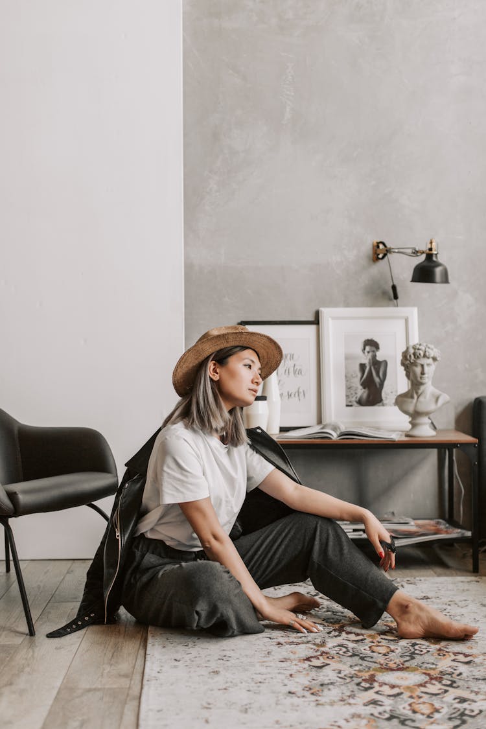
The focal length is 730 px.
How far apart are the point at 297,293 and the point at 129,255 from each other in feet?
2.72

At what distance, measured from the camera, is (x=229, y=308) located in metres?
3.59

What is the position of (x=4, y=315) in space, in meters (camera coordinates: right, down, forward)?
(-1.11, -0.23, 3.40)

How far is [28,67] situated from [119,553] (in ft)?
7.65

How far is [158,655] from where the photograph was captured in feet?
6.94

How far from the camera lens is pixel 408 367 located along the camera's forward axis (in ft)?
10.8

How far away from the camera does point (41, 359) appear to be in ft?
11.2

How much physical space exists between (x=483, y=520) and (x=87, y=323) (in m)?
2.10

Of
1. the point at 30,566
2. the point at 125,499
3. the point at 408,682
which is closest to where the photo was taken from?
the point at 408,682

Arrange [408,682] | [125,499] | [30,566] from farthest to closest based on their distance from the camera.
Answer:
[30,566] > [125,499] > [408,682]

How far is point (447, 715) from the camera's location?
5.63 ft

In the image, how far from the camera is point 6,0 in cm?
340

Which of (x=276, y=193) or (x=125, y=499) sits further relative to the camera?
(x=276, y=193)

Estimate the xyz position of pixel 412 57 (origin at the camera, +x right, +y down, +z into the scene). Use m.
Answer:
(0.83, -1.51, 3.61)

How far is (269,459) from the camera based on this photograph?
8.23 ft

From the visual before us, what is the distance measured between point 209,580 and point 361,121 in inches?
95.8

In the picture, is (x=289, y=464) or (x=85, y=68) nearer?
(x=289, y=464)

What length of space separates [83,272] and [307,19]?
1.66 metres

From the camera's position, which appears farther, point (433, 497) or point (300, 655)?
point (433, 497)

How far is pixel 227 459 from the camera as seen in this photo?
243cm

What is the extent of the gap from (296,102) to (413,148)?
2.04 feet

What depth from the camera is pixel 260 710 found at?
5.76 ft

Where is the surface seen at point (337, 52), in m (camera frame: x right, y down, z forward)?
(0.46, -1.53, 3.60)
